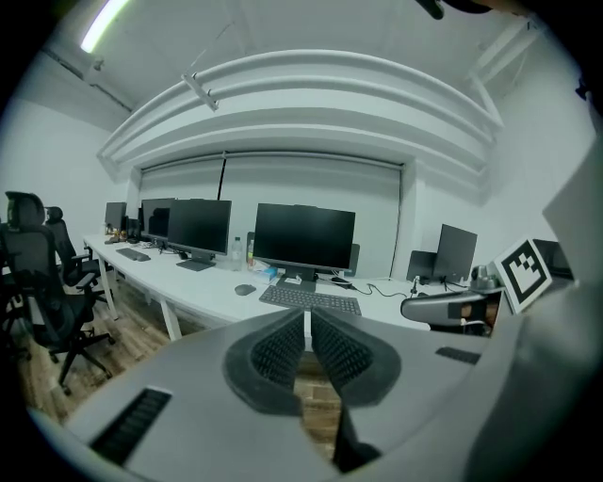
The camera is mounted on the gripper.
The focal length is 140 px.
### distance from the surface at column 318, row 196 to the mouse located at column 246, row 290? Round it.
3 feet.

### Let me know the depth of the mouse located at column 246, row 290. Round it.
2 feet.

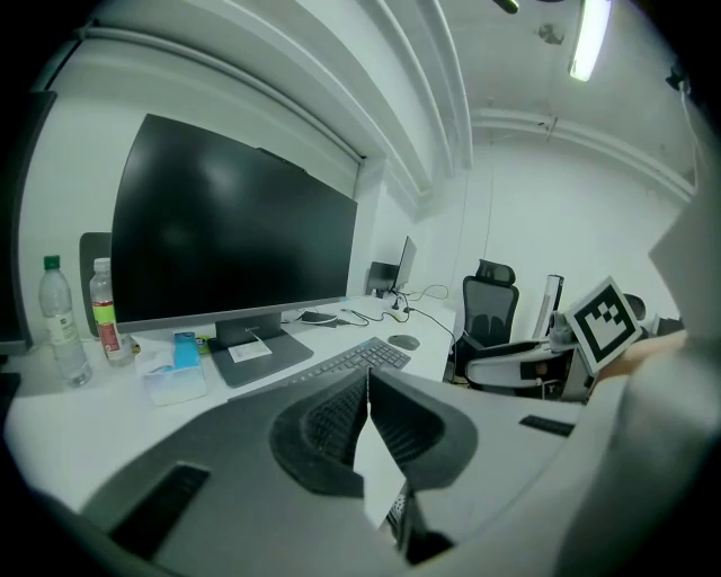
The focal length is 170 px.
### distance from the keyboard located at column 359, row 358 to the surface at column 477, row 274? Round it.
4 feet.

### Let me know the depth of the surface at column 390, row 230. Round it.
4 feet.

